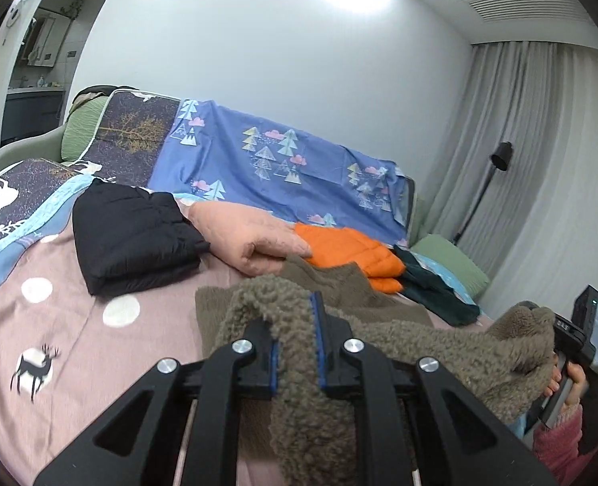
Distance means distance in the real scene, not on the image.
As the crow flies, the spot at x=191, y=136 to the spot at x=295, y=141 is 0.533 m.
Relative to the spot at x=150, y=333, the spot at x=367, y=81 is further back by 0.980 m.
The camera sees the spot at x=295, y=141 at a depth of 1.219 m.
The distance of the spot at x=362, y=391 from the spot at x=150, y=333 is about 0.350 m.
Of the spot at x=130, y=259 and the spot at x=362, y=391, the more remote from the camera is the spot at x=130, y=259.
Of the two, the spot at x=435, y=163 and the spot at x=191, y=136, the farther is the spot at x=435, y=163.
